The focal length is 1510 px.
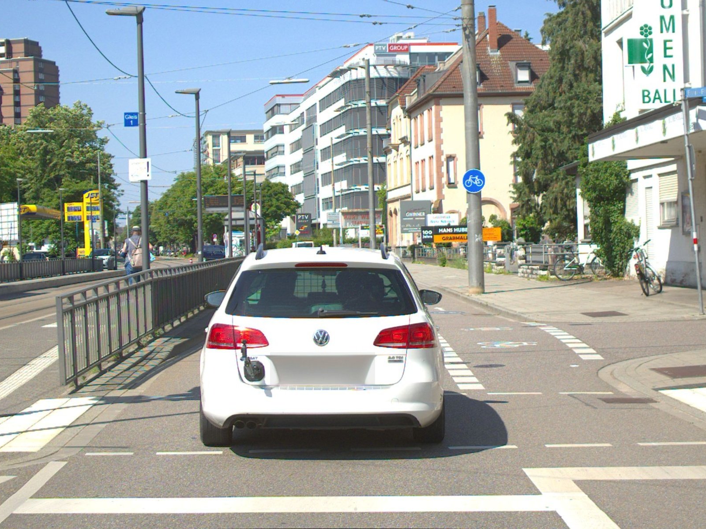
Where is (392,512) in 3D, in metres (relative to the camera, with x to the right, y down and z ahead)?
(0.22, 1.37, 8.37)

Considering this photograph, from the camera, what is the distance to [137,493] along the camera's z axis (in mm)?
9217

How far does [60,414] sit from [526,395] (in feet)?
14.3

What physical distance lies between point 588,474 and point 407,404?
124cm

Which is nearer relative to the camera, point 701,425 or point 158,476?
point 158,476

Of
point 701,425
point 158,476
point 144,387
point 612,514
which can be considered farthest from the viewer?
point 144,387

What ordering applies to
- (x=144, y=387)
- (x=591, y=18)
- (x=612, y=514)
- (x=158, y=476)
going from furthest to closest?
(x=591, y=18) > (x=144, y=387) > (x=158, y=476) > (x=612, y=514)

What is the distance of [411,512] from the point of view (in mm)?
8497

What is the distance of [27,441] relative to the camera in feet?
37.1

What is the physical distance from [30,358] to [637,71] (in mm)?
26730

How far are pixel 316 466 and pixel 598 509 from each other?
2321 millimetres

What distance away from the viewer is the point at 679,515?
8.25 meters

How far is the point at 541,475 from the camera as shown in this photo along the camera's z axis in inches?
381

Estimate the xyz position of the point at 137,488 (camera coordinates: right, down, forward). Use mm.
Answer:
(-1310, 1353, 9166)

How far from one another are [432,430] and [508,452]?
1075 millimetres

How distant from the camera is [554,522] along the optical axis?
8144mm

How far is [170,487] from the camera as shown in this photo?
30.8 ft

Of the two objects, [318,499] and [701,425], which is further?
[701,425]

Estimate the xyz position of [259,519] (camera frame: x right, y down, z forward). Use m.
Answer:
(-0.51, 1.39, 8.25)

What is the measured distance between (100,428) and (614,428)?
415 cm

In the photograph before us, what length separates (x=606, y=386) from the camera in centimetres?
1510

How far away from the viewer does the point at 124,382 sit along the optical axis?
51.1ft

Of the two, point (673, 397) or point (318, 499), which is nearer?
point (318, 499)
